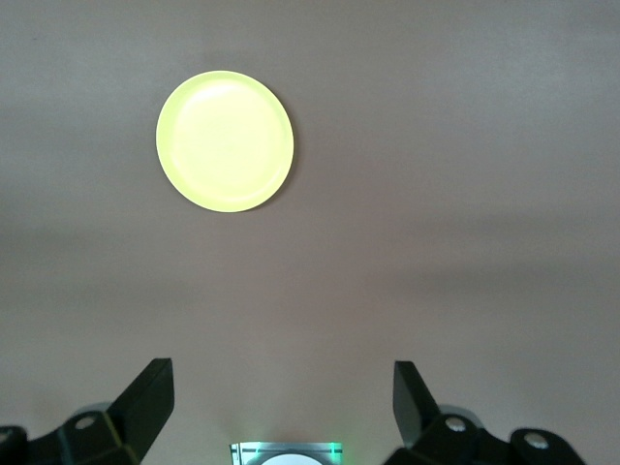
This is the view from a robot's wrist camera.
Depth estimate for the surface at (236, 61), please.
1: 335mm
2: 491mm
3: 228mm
2: 491mm
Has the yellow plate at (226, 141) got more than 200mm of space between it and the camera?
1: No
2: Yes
2: Yes
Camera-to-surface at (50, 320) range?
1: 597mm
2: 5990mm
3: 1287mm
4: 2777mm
1: 597mm
